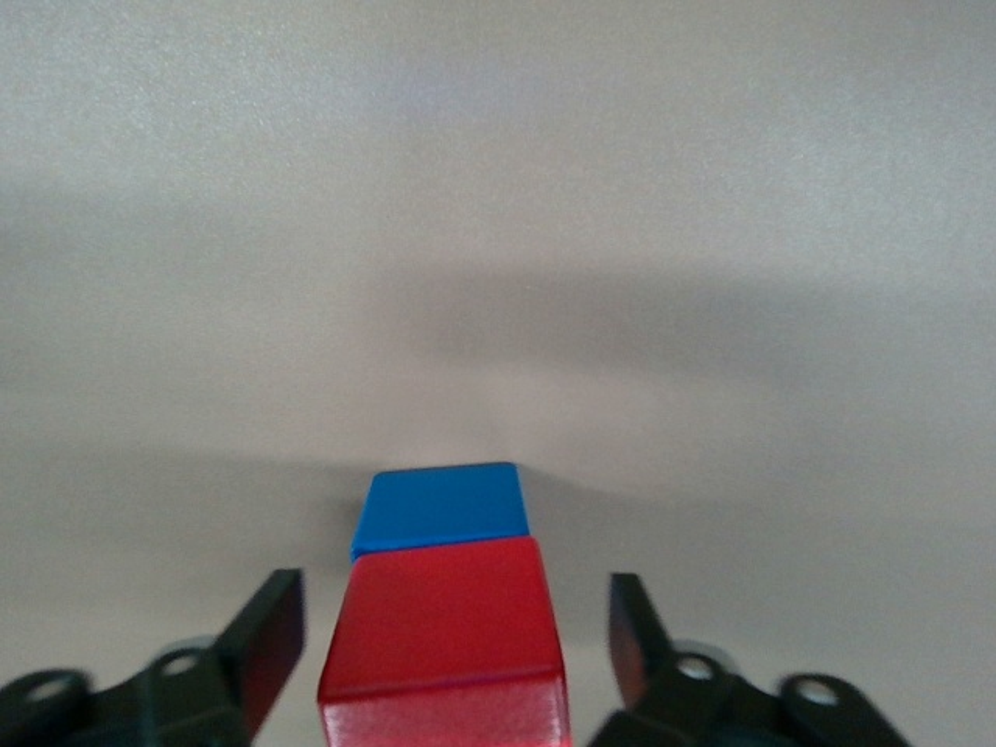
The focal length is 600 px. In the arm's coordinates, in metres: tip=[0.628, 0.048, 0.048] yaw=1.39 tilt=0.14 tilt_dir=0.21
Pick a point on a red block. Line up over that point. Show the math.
Red block: at (444, 654)
Going straight down, the gripper lands at: (462, 595)
Offset right in the picture ≈ -0.004 m
Offset up in the picture ≈ 0.011 m (measured parallel to the ground, though from here the point appears below the landing spot)
Picture right, in the arm's axes = (cos(yaw), sin(yaw)) = (cos(1.39), sin(1.39)) = (0.180, 0.984)
Picture up, in the arm's axes = (-sin(yaw), cos(yaw)) = (-0.984, 0.180)
Move = offset right × picture right + offset up × picture up = -0.004 × (0.180, 0.984) + 0.011 × (-0.984, 0.180) = (-0.012, -0.002) m
Goal = tip + move = (0.628, 0.048) + (-0.012, -0.002) = (0.616, 0.046) m
Length of the move = √((-0.012)² + (-0.002)²) = 0.012 m
Lined up to begin with (within 0.02 m)? 0.012 < 0.02, so yes
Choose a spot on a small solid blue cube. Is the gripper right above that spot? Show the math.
Small solid blue cube: at (433, 506)
Going straight down, the gripper lands at: (462, 595)
Offset right in the picture ≈ -0.008 m
Offset up in the picture ≈ 0.017 m
Picture right, in the arm's axes = (cos(yaw), sin(yaw)) = (cos(1.39), sin(1.39)) = (0.180, 0.984)
Picture up, in the arm's axes = (-sin(yaw), cos(yaw)) = (-0.984, 0.180)
Move = offset right × picture right + offset up × picture up = -0.008 × (0.180, 0.984) + 0.017 × (-0.984, 0.180) = (-0.018, -0.005) m
Goal = tip + move = (0.628, 0.048) + (-0.018, -0.005) = (0.610, 0.043) m
Length of the move = √((-0.018)² + (-0.005)²) = 0.019 m
Lined up (within 0.02 m)? 0.019 < 0.02, so yes
